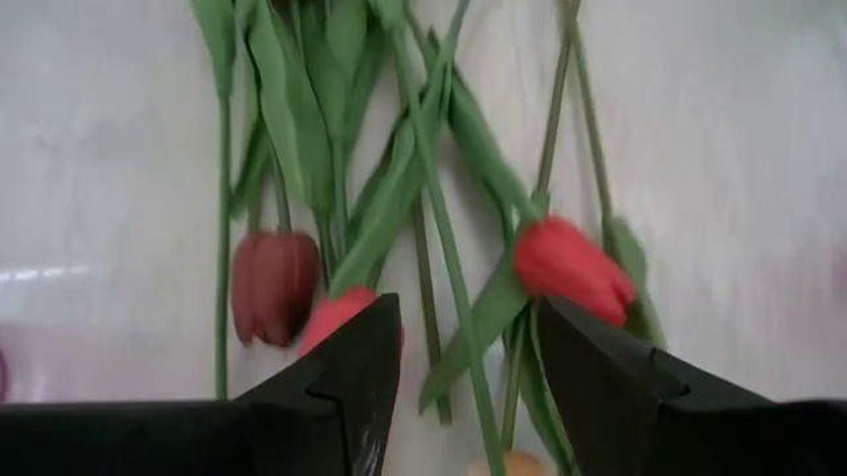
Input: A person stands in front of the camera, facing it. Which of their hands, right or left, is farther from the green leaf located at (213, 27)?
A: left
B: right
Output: A
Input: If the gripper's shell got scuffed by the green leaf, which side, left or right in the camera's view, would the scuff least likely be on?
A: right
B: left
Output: A
